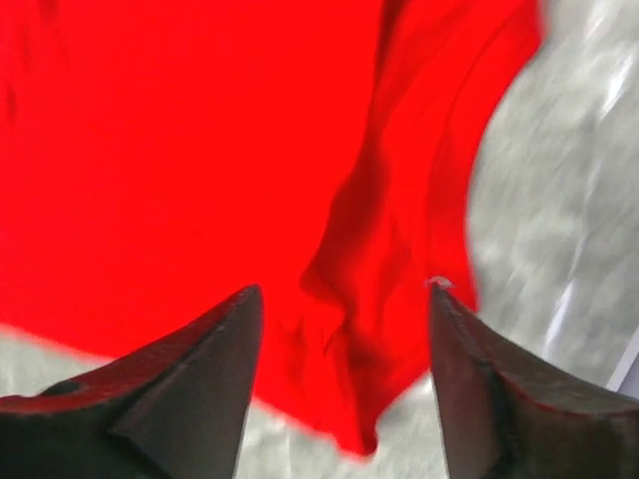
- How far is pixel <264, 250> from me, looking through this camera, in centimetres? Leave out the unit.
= 25.1
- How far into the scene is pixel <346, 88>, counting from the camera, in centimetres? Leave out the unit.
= 21.9
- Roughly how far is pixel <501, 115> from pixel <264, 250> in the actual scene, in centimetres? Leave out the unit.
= 12.8
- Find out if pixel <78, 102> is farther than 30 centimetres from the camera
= No
